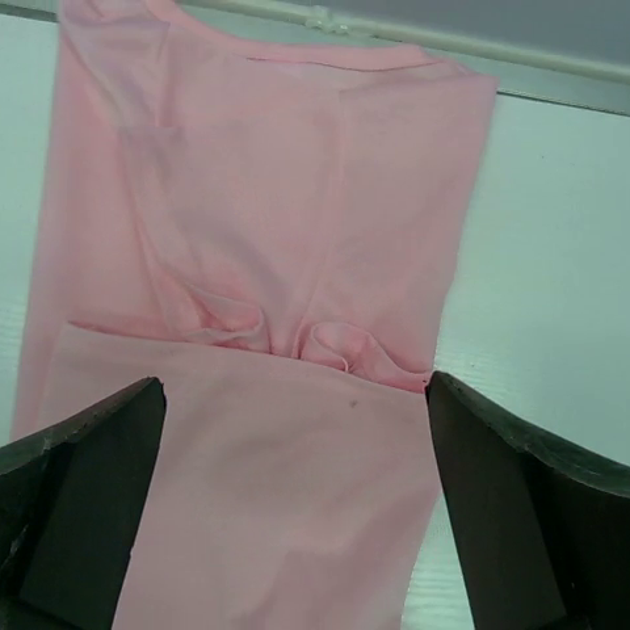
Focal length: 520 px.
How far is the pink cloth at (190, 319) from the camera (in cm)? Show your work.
Physical size ≈ 22.9 cm
Edge pixels: (30, 301), (433, 347)
Size in the image = √((433 − 30)² + (347 − 301)²) = 406 px
Depth = focal length × physical size ÷ size in the image = 520 × 22.9 ÷ 406 = 29.3 cm
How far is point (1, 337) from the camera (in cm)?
28.9
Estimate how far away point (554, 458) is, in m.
0.085
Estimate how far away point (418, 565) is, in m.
0.286
